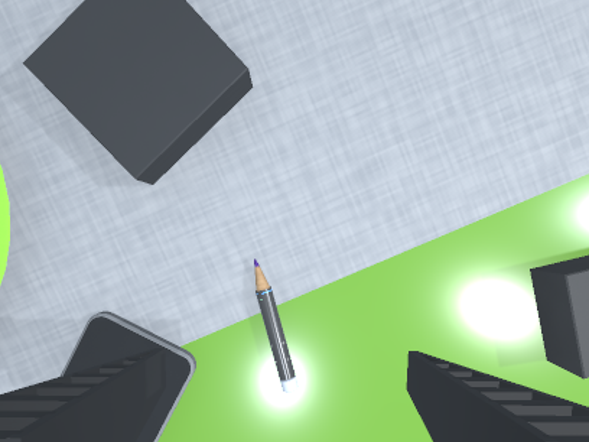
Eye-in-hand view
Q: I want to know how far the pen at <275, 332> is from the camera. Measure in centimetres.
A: Close to 22.2 cm.
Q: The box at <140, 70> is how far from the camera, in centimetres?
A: The box at <140, 70> sits about 20.8 cm away.
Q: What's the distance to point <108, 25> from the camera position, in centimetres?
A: It's 20.9 cm away.
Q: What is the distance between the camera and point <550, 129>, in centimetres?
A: Approximately 24.1 cm.
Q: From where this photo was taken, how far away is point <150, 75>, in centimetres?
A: Point <150, 75> sits about 20.8 cm away.
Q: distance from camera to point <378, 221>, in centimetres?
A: I'd estimate 23.7 cm.
